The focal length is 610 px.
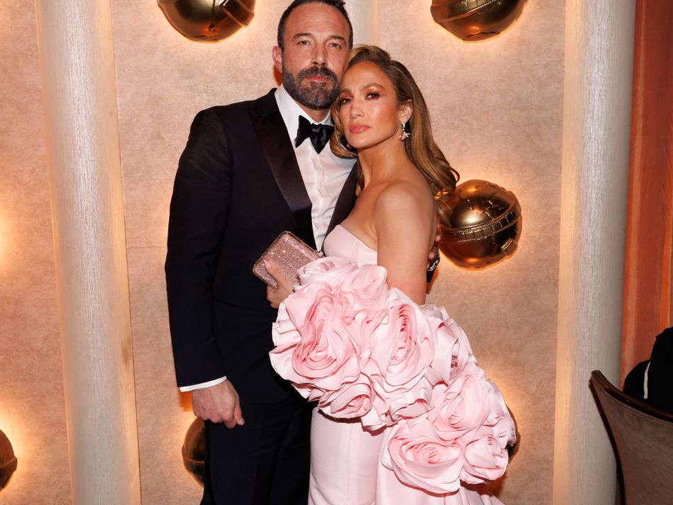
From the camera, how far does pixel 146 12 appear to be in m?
2.77

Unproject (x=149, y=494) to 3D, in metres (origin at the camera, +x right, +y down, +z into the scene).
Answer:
(-0.93, 1.20, 3.04)

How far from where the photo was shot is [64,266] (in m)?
2.60

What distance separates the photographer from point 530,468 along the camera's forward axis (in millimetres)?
3278

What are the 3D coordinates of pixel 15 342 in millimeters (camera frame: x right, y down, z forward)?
(-1484, 417, 2820)

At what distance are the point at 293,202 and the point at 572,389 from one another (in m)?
1.78

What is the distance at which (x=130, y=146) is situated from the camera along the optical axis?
283 cm

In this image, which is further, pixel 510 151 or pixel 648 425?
pixel 510 151

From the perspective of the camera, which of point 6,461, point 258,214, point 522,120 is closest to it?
point 258,214

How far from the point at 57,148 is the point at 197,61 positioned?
29.2 inches

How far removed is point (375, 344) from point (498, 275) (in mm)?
1736

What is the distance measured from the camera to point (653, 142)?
10.3ft

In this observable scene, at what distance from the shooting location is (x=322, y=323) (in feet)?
5.17

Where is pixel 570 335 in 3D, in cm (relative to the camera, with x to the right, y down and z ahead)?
(113, 40, 298)

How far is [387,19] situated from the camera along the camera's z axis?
2.93 metres

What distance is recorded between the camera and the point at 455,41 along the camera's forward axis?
9.73ft

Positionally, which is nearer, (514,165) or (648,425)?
(648,425)

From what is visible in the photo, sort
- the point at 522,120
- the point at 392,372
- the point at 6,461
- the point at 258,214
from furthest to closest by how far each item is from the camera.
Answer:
the point at 522,120 > the point at 6,461 > the point at 258,214 > the point at 392,372

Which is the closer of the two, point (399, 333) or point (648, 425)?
point (399, 333)

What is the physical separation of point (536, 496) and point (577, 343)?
0.94 meters

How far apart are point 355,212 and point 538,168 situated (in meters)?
1.46

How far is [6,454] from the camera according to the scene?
8.42 feet

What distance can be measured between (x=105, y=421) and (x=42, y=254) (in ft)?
2.66
